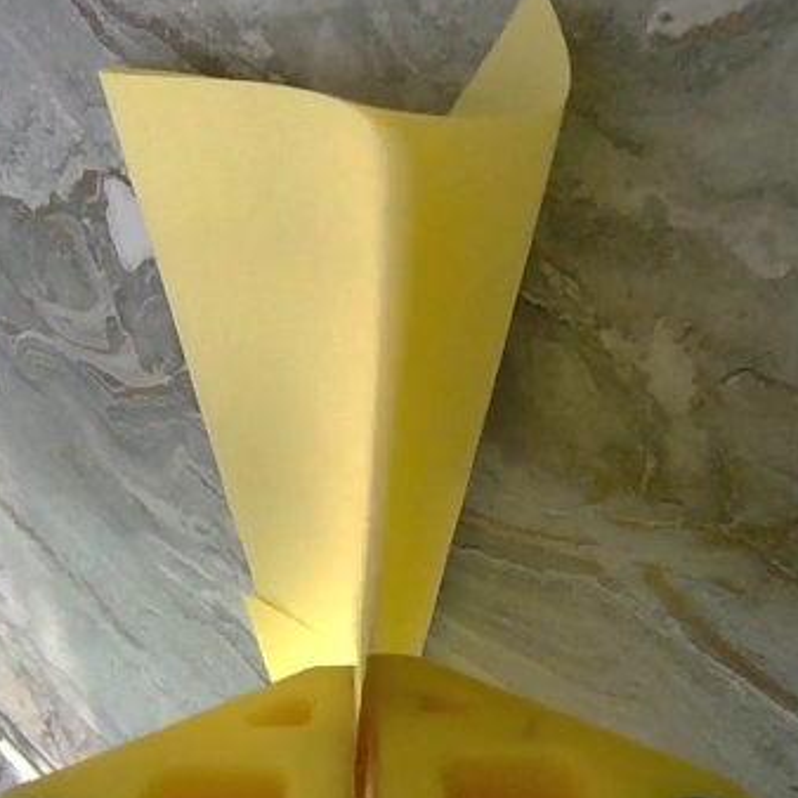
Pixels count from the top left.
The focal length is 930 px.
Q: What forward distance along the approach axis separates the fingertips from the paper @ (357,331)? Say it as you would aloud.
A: Thirty-eight millimetres.
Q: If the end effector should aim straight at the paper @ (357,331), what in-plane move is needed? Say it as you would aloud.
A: Left: one millimetre and up: twenty-four millimetres.
